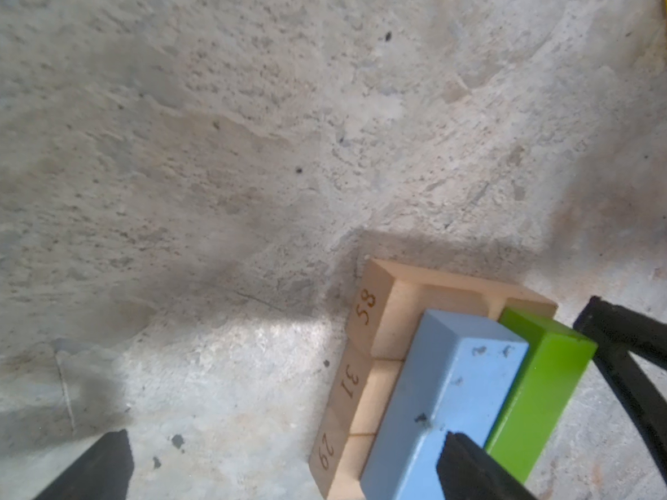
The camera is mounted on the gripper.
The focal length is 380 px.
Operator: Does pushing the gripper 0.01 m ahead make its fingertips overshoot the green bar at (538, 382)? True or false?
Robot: false
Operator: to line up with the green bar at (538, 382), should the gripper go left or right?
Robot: right
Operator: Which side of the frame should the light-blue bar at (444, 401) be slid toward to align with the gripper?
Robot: left
